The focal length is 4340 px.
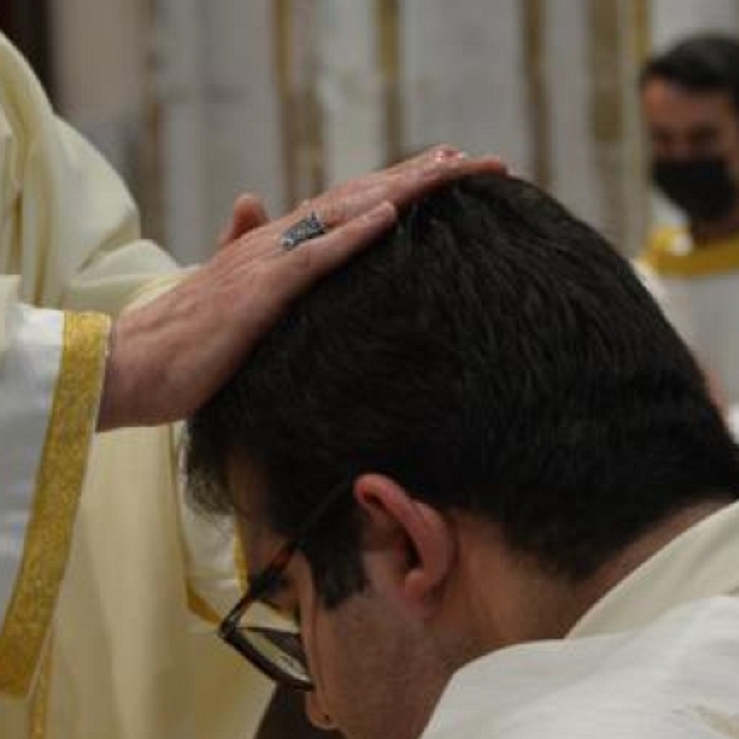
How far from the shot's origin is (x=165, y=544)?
363 centimetres

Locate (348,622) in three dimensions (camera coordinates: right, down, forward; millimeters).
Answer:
(-13, 155, 2656)

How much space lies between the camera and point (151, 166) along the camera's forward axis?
8434 mm

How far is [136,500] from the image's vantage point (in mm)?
3641

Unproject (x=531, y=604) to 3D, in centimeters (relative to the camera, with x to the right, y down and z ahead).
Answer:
(9, 14, 253)

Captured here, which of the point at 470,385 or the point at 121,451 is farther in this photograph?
the point at 121,451

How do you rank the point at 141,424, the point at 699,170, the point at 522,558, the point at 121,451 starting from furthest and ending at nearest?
the point at 699,170 > the point at 121,451 > the point at 141,424 > the point at 522,558

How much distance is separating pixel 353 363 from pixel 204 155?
5.88 m

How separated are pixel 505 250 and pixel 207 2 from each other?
19.2 ft

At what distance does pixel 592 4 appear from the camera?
884 cm

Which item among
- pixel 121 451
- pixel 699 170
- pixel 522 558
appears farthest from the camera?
pixel 699 170

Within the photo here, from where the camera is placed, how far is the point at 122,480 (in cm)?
366

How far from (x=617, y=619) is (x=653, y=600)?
0.07 ft

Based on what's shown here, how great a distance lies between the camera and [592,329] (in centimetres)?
263

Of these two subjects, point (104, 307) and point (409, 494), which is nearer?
point (409, 494)

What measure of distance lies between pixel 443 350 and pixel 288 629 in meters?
0.63

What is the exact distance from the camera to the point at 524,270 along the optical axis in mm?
2666

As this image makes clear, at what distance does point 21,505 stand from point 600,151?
578cm

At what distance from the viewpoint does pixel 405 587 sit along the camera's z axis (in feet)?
8.51

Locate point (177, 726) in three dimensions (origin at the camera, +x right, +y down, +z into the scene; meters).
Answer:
(-0.16, 0.30, 3.61)

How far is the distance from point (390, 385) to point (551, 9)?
6.22 metres

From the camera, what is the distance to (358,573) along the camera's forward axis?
2.63 m

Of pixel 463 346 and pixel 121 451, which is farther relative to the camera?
pixel 121 451
